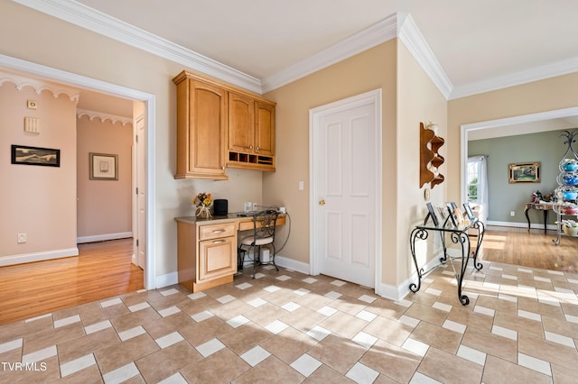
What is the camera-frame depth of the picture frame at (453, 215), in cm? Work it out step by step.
Edge pixels: (450, 202), (455, 227)
Actual size parallel to the image plane ≈ 31.3 cm
Size in the image = √((455 − 450)² + (227 − 202)²) = 25 px
Focal length ≈ 250 px
Depth = focal length × actual size / size in the image = 250 × 31.3 / 25 = 313.0 cm
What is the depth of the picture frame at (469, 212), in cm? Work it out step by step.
Edge pixels: (465, 203), (473, 222)
Actual size parallel to the image plane ≈ 29.3 cm
Size in the image = √((473 − 465)² + (222 − 203)²) = 21 px
Depth = focal length × actual size / size in the image = 250 × 29.3 / 21 = 348.8 cm
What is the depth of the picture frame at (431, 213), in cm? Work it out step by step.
Edge pixels: (427, 202), (425, 224)
Actual size parallel to the image plane ≈ 24.1 cm
Size in the image = √((427 − 425)² + (224 − 202)²) = 22 px
Depth = focal length × actual size / size in the image = 250 × 24.1 / 22 = 273.9 cm
